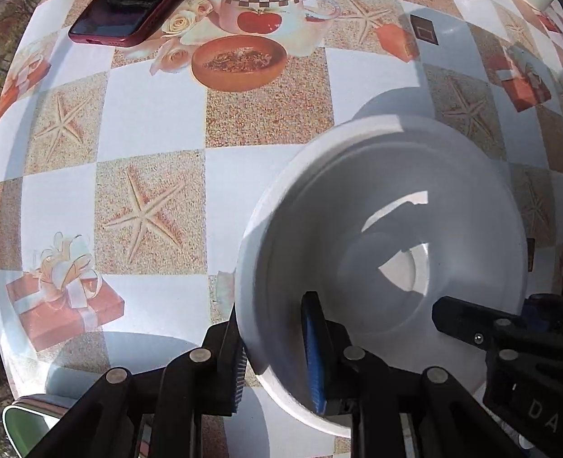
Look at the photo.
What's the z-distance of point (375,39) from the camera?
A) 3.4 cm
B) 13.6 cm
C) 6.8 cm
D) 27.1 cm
B
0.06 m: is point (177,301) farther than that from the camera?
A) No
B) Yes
B
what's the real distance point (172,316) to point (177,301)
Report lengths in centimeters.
0.9 cm
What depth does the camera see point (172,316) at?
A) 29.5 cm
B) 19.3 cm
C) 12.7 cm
C
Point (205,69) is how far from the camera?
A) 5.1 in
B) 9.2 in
A
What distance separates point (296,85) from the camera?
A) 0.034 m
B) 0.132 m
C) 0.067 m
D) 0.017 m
B
